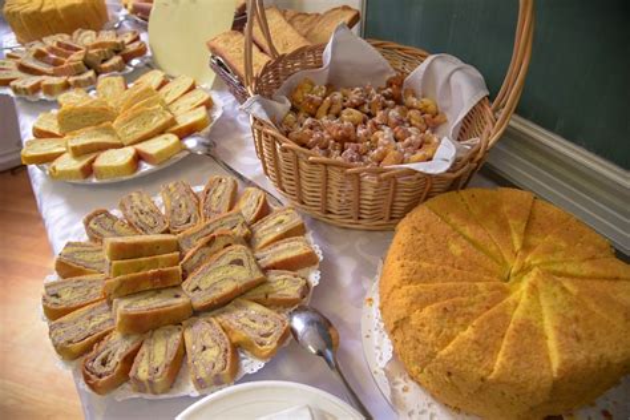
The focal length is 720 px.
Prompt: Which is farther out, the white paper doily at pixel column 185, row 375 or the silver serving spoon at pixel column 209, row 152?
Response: the silver serving spoon

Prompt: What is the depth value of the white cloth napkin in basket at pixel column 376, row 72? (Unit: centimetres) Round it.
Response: roughly 109 cm

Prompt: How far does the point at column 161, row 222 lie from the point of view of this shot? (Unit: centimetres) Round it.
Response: roughly 92 cm

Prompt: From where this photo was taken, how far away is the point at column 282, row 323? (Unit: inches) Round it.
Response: roughly 31 in

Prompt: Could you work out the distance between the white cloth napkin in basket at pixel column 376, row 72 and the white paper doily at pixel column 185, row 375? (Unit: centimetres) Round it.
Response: roughly 55 cm

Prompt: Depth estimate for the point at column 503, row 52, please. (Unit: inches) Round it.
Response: roughly 41 in

